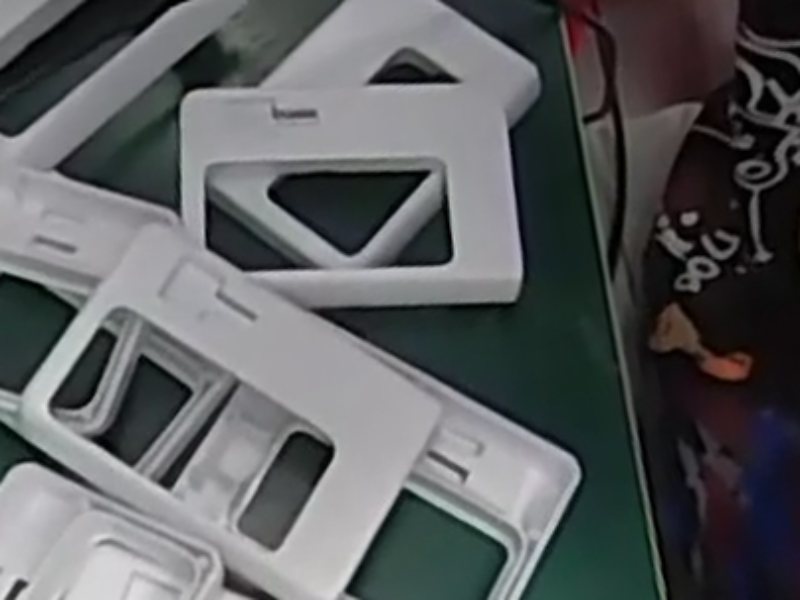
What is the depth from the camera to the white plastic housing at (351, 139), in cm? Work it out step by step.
Opposite edges: (180, 202), (516, 193)
Actual size across the view ≈ 9.5 cm
Size in pixels = √((516 − 180)² + (202 − 193)²) = 336 px
Focal length ≈ 1490 px
Depth = focal length × actual size ÷ size in pixels = 1490 × 9.5 ÷ 336 = 42.1 cm
